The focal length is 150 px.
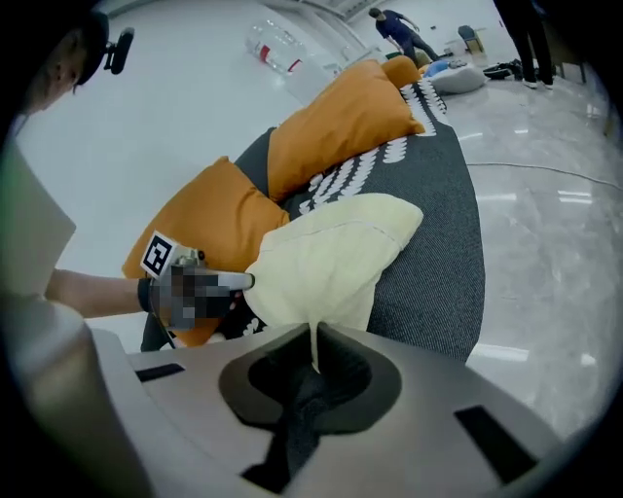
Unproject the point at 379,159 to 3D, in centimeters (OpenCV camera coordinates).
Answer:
(14.4, -19.3, 27.7)

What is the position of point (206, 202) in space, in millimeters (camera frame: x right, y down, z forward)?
(-298, -123, 347)

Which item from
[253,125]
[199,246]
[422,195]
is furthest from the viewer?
[253,125]

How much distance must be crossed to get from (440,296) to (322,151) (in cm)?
39.7

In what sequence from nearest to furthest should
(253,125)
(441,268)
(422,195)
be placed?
1. (441,268)
2. (422,195)
3. (253,125)

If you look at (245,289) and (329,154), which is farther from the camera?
(329,154)

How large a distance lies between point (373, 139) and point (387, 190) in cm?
17.2

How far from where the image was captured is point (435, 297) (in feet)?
0.370

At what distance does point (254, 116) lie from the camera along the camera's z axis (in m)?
0.619

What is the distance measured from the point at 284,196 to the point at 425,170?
1.490 ft

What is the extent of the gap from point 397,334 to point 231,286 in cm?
22.9

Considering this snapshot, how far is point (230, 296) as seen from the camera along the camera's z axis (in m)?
0.213

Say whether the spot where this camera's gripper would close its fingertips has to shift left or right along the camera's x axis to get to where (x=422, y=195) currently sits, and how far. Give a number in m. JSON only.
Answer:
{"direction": "right", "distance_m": 0.163}

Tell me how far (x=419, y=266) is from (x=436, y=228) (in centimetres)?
5.3

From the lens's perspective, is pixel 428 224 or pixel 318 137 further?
pixel 318 137

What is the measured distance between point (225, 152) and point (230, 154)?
0.081ft

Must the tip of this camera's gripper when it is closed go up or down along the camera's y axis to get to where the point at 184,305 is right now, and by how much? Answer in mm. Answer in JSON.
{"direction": "down", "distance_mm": 39}

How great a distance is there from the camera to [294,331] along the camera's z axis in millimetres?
93

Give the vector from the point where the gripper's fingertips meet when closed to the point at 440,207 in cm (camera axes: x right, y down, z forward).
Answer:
(16.8, -10.2, 4.1)

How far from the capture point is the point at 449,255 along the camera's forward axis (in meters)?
0.119

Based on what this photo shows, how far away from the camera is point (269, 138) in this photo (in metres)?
0.501

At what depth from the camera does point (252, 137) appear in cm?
62.0

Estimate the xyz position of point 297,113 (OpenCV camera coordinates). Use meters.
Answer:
(-0.054, -0.454, 0.393)

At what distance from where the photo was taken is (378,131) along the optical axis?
267mm

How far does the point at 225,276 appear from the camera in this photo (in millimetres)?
196

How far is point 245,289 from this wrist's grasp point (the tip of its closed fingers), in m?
0.162
